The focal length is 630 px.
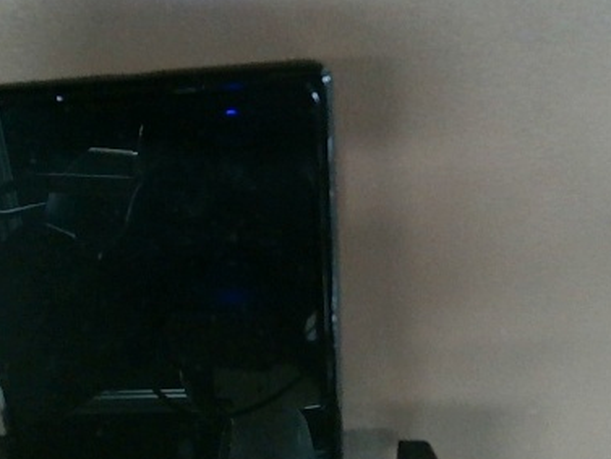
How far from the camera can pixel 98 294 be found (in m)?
0.113

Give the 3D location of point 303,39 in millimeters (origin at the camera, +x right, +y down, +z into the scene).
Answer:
(0, -35, 116)

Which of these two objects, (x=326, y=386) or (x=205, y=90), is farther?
(x=326, y=386)

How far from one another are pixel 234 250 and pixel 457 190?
0.159 feet

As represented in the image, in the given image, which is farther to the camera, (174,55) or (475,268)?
(475,268)

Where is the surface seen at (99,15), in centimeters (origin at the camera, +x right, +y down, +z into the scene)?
(-3.7, -3.9, 11.0)

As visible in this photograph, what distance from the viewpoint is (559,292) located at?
141mm

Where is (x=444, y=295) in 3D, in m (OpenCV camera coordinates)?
(0.030, 0.014, 0.138)

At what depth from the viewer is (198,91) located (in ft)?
0.334

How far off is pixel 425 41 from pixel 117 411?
93mm

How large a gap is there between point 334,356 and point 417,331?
0.027 m

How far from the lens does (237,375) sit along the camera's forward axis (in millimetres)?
120

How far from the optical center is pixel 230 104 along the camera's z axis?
10.3 centimetres

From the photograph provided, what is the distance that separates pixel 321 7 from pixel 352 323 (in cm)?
6.6

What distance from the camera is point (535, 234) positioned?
13.5 centimetres

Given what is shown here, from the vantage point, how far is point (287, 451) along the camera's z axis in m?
0.126

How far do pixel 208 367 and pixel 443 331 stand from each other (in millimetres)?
54

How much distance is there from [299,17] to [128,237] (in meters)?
0.050

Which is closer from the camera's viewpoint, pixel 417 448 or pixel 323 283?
pixel 323 283

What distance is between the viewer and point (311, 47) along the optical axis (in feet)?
0.382

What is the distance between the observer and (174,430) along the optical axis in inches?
4.86
